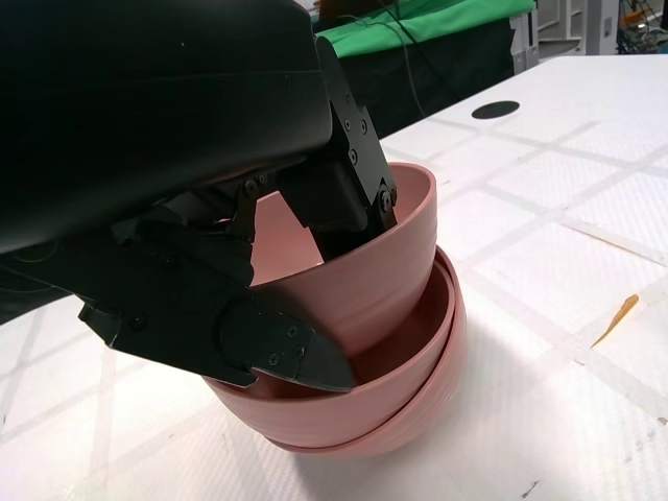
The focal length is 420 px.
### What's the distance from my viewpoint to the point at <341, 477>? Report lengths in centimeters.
19.7 cm.

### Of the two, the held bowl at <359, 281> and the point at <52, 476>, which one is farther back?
The point at <52, 476>.

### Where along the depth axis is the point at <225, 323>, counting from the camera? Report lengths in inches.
3.7 in.

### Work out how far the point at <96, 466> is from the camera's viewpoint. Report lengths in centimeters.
24.7 cm.

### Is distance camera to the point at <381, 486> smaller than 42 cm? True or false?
True.

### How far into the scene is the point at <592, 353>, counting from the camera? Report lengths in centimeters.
21.0 cm.

